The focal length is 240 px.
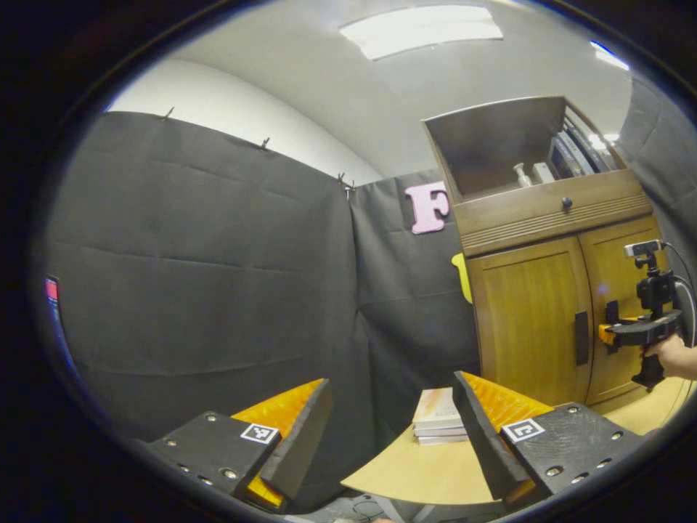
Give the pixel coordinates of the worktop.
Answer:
(419,472)

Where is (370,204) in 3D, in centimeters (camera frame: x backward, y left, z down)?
(-62.4, -5.8, -17.9)

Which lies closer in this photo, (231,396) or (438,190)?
(231,396)

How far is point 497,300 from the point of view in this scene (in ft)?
0.627

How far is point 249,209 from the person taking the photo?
0.486 meters

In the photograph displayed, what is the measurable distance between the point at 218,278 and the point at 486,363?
0.455 meters

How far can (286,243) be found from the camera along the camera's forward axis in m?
0.502

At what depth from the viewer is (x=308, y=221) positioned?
57.4 centimetres

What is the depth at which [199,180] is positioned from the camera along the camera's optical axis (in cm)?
42.8

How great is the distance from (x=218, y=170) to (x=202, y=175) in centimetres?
4.5

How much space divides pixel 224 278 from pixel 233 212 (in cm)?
16.7

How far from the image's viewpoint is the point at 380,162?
5.248 ft

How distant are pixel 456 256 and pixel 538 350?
0.331 metres

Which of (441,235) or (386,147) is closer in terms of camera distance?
(441,235)

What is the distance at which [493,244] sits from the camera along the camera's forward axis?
0.206m

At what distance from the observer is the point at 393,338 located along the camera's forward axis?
0.454 meters

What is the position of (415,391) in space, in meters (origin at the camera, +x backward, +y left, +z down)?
(-0.394, -0.126, 0.306)

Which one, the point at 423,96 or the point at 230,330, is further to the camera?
the point at 423,96
